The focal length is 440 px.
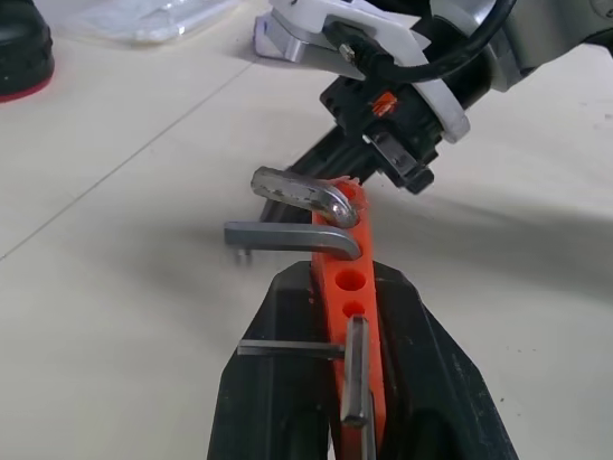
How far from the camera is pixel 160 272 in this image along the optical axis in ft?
0.706

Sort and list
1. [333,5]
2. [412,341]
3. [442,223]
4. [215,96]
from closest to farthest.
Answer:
[412,341], [333,5], [442,223], [215,96]

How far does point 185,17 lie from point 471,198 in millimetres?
378

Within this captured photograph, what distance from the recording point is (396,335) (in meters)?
0.067

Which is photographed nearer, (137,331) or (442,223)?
(137,331)

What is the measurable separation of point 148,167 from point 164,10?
29.2cm

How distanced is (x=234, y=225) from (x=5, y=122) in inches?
13.05

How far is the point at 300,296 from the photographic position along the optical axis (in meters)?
0.074

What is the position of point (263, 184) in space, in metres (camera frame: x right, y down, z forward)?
(-0.008, -0.009, 0.084)

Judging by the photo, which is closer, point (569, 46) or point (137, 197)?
point (569, 46)

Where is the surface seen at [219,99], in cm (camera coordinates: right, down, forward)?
(-7.3, -11.0, 37.2)

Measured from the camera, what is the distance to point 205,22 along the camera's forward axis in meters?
0.509

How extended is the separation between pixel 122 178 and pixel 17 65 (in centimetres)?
14.7

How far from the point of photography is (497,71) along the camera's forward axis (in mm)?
212

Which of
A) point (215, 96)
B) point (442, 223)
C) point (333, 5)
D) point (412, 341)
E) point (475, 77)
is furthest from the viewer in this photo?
point (215, 96)

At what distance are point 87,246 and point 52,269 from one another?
0.069 feet

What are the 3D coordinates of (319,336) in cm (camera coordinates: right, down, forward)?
(0.2, 1.6, 6.6)

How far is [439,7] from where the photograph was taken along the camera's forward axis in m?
0.196

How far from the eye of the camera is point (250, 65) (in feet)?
1.421

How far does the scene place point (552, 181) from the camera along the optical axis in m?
0.316

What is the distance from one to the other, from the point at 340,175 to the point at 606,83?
1.431 feet

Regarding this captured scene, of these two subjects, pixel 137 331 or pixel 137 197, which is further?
pixel 137 197

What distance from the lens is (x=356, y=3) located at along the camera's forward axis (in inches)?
7.08
